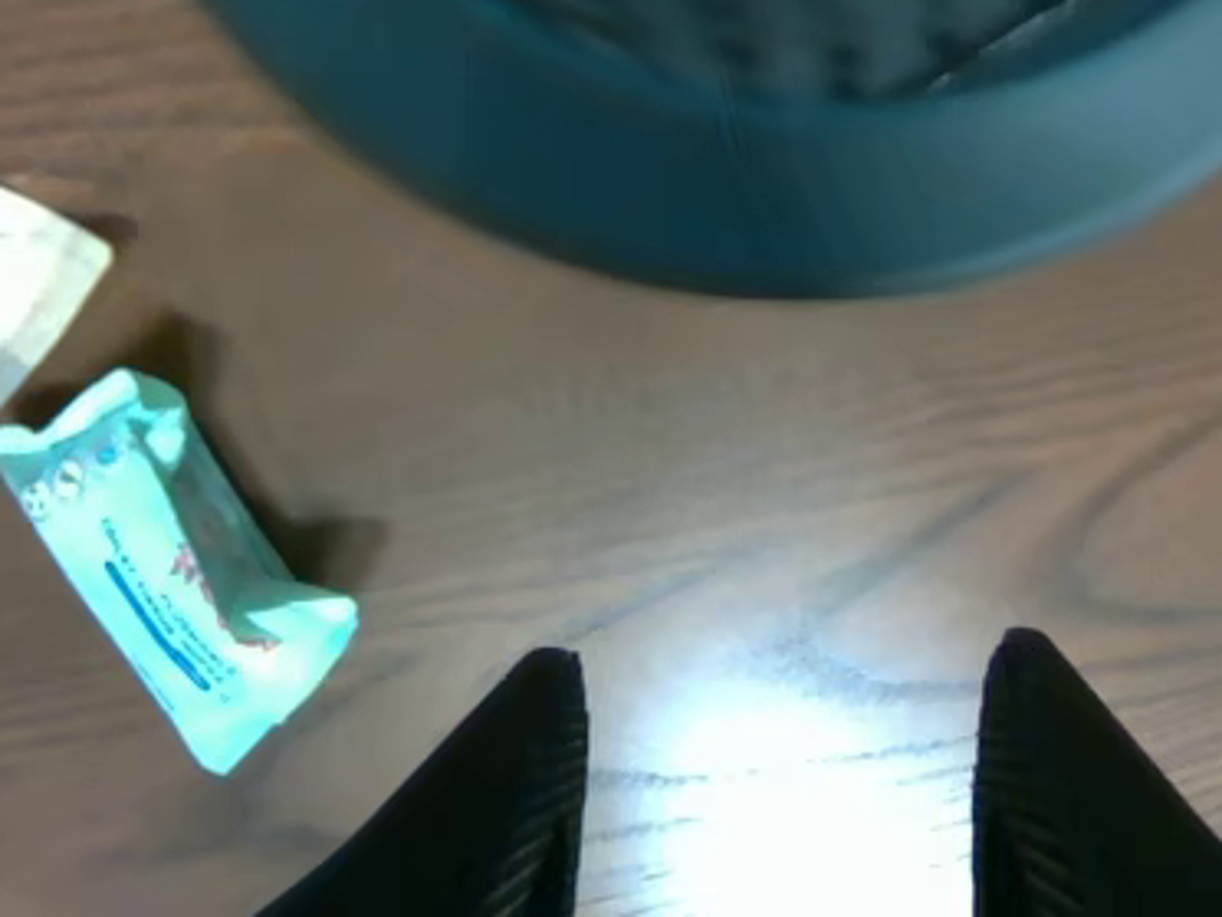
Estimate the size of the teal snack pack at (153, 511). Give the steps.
Real size ~ 11.8 cm
Edge pixels: (75, 401), (295, 709)
Size in pixels = sqrt((295 - 75)**2 + (709 - 401)**2) = 379 px
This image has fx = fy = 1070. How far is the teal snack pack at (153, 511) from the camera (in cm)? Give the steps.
Distance from the camera = focal length * real size / size in pixels = 1070 * 11.8 / 379 = 33.3 cm
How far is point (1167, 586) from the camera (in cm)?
38.5
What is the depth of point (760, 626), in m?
0.374
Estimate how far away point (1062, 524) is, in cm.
38.3
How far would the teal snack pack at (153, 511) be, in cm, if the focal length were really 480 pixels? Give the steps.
Distance from the camera = focal length * real size / size in pixels = 480 * 11.8 / 379 = 14.9 cm
